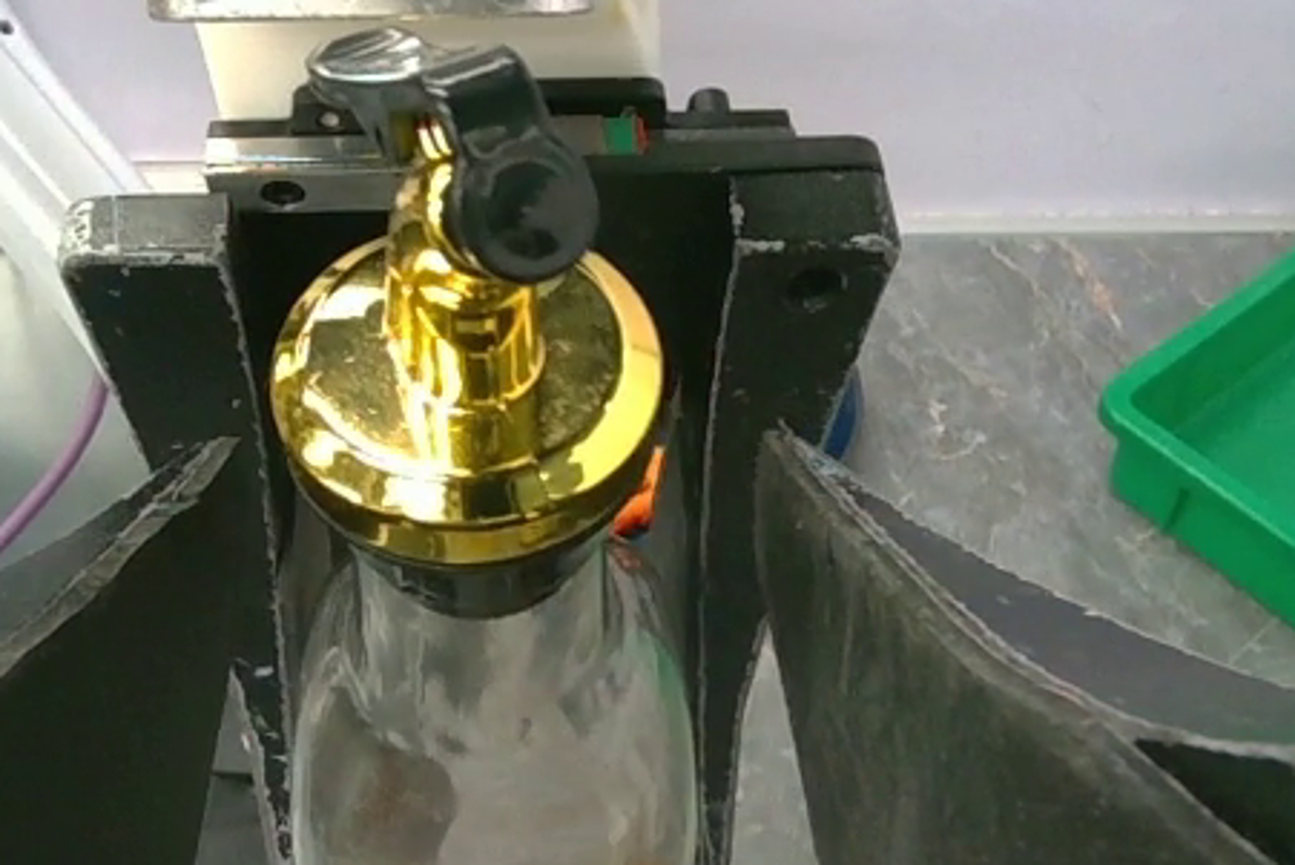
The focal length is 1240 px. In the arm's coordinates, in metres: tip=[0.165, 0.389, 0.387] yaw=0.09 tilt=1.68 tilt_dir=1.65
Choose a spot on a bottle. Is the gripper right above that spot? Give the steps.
Bottle: at (472, 777)
Going straight down, the gripper lands: below the picture
Offset right in the picture ≈ -0.005 m
Offset up in the picture ≈ -0.031 m (measured parallel to the ground, though from here the point appears above the landing spot)
Picture right, in the arm's axes = (cos(yaw), sin(yaw)) = (cos(0.09), sin(0.09)) = (0.996, 0.090)
Picture up, in the arm's axes = (-sin(yaw), cos(yaw)) = (-0.090, 0.996)
Move = offset right × picture right + offset up × picture up = -0.005 × (0.996, 0.090) + (-0.031) × (-0.090, 0.996) = (-0.002, -0.031) m
Goal = tip + move = (0.165, 0.389) + (-0.002, -0.031) = (0.163, 0.358) m
Distance to move = √((-0.002)² + (-0.031)²) = 0.031 m
Lined up (within 0.02 m)? 0.031 ≥ 0.02, so no
